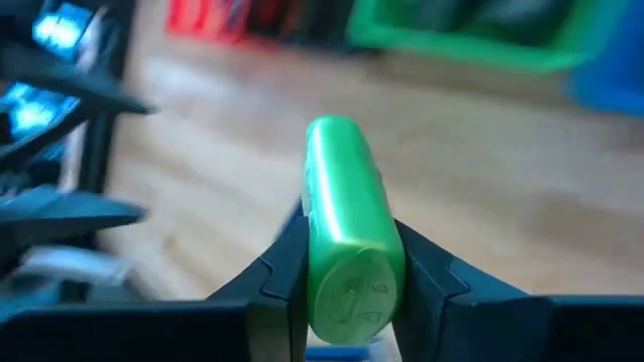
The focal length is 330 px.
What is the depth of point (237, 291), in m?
0.061
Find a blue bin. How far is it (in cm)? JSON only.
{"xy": [607, 80], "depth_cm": 12.5}
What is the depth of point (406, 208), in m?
0.232
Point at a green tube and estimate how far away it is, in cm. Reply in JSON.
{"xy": [356, 252], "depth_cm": 7.4}
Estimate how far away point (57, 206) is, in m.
0.169
